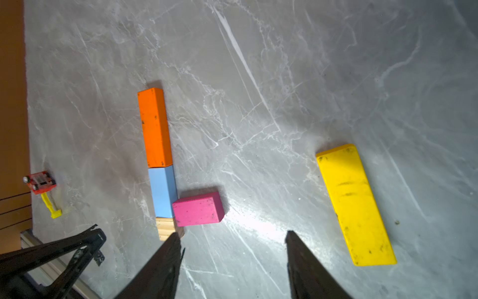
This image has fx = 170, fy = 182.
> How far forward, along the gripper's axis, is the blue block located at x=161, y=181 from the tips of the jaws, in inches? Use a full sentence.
Only counting the approach direction, the blue block located at x=161, y=181 is forward of the fingertip plane by 4.1in.
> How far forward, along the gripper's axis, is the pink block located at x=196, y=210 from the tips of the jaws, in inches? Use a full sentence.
Only counting the approach direction, the pink block located at x=196, y=210 is forward of the fingertip plane by 3.1in.
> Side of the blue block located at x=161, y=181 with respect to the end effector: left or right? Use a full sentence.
From the hand's current position, the blue block located at x=161, y=181 is to the left.
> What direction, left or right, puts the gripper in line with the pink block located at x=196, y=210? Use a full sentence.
To bring the tool in line with the pink block located at x=196, y=210, nudge it left.
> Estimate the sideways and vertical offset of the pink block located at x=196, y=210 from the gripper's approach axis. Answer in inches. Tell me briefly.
Go 1.7in to the left and 2.4in down.
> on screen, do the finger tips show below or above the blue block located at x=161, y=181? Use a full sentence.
In the picture, the finger tips are below the blue block located at x=161, y=181.
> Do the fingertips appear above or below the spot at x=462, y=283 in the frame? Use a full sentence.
The fingertips appear above the spot at x=462, y=283 in the frame.
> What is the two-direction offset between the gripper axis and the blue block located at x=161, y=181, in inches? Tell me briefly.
Shift 3.6in to the left and 1.6in down.
